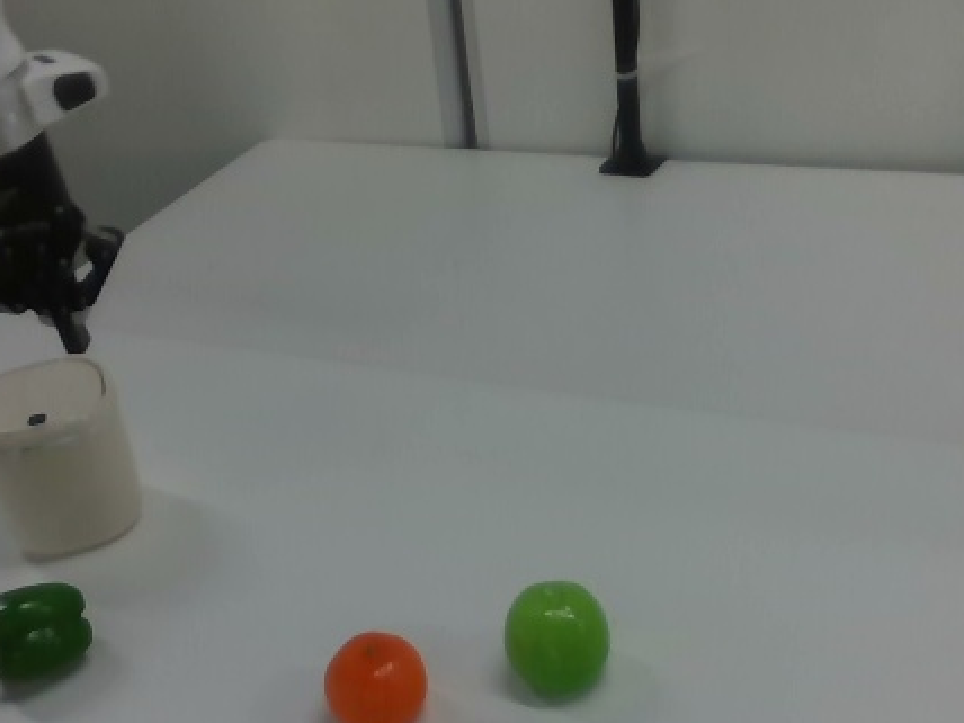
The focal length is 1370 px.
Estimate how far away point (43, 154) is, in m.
0.96
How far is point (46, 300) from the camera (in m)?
1.03
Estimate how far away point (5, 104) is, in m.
0.91
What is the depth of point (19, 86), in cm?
91.8
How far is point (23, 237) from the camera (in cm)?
99.6
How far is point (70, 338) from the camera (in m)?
1.05
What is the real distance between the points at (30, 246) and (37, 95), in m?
0.12
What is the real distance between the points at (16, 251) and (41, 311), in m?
0.06
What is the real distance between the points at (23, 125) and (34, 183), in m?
0.04
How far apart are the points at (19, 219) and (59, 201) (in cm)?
3.3
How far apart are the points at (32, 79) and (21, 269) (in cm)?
14.7
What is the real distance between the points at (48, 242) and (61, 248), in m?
0.01
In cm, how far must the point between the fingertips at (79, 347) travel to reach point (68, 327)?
2.9
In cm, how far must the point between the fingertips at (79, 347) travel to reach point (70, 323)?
3.2
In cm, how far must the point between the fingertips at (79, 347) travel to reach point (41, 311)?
4.7
